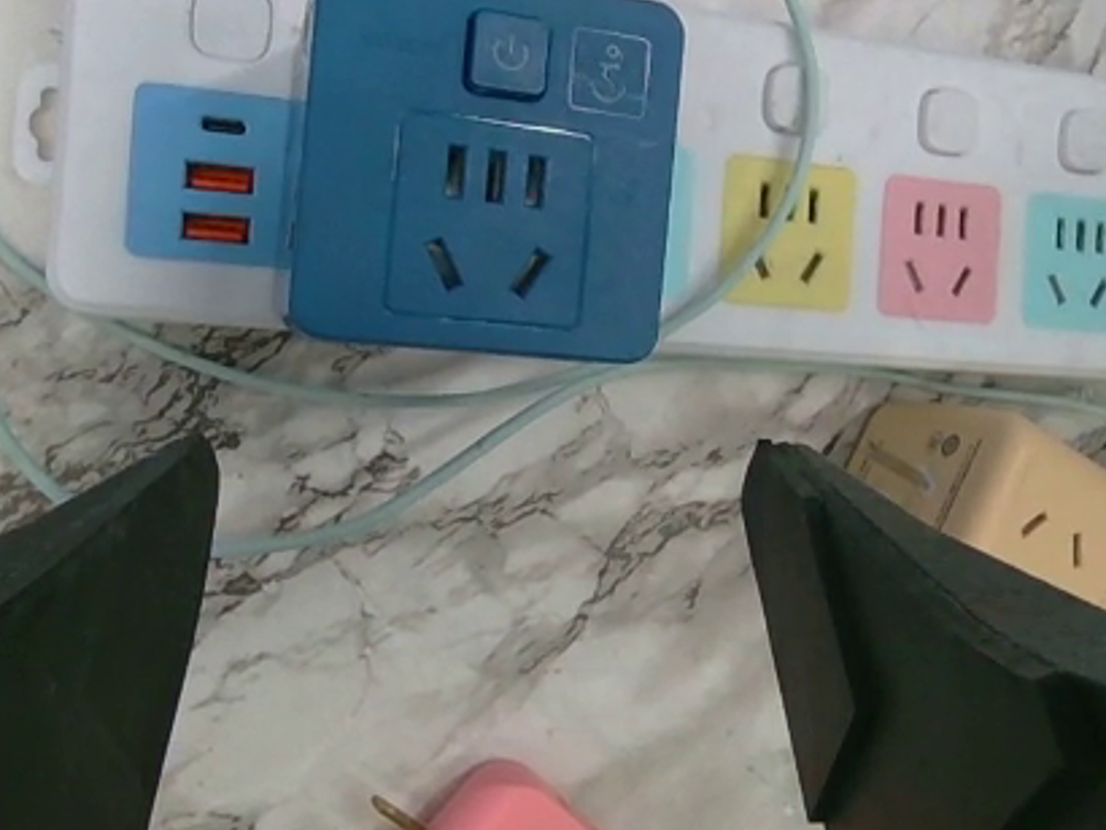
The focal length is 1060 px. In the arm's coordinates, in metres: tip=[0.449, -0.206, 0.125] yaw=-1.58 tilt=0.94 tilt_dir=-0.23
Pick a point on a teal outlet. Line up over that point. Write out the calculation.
Teal outlet: at (1077, 273)
Where the gripper would land: (379, 428)
Error right in the picture ≈ 0.172 m
Error up in the picture ≈ 0.038 m
Picture right, in the arm's axes = (cos(yaw), sin(yaw)) = (cos(-1.58), sin(-1.58)) = (-0.009, -1.000)
Picture up, in the arm's axes = (-sin(yaw), cos(yaw)) = (1.000, -0.009)
Move = error right × picture right + error up × picture up = 0.172 × (-0.009, -1.000) + 0.038 × (1.000, -0.009) = (0.036, -0.172) m
Target = tip + move = (0.449, -0.206) + (0.036, -0.172) = (0.485, -0.378) m
Length of the move = √(0.036² + (-0.172)²) = 0.176 m
Lined up before moving (within 0.02 m)? 0.176 ≥ 0.02, so no
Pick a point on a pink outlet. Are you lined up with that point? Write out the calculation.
Pink outlet: at (940, 225)
Where the gripper would land: (379, 428)
Error right in the picture ≈ 0.131 m
Error up in the picture ≈ 0.049 m
Picture right, in the arm's axes = (cos(yaw), sin(yaw)) = (cos(-1.58), sin(-1.58)) = (-0.009, -1.000)
Picture up, in the arm's axes = (-sin(yaw), cos(yaw)) = (1.000, -0.009)
Move = error right × picture right + error up × picture up = 0.131 × (-0.009, -1.000) + 0.049 × (1.000, -0.009) = (0.048, -0.131) m
Target = tip + move = (0.449, -0.206) + (0.048, -0.131) = (0.497, -0.337) m
Length of the move = √(0.048² + (-0.131)²) = 0.140 m
Lined up (within 0.02 m)? 0.140 ≥ 0.02, so no
